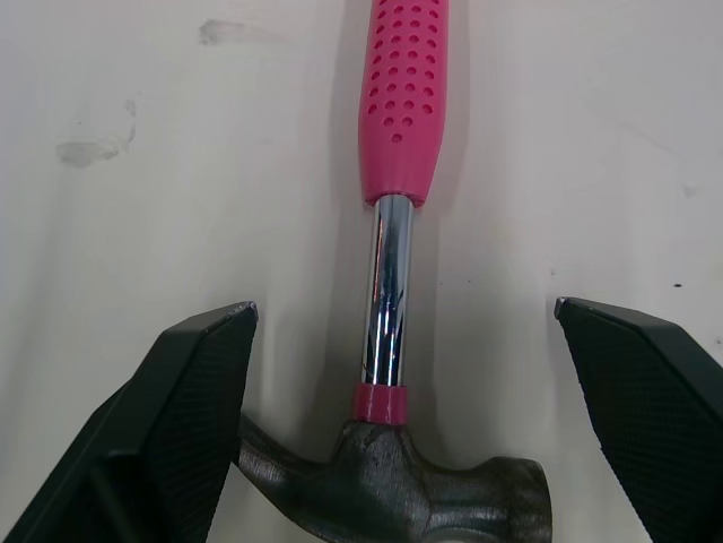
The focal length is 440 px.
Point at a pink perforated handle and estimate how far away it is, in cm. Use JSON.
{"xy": [404, 72], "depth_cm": 10.8}
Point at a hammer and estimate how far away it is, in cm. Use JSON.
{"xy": [377, 492], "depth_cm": 8.1}
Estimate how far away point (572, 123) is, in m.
0.116
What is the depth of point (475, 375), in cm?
10.2
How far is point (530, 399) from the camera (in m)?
0.099
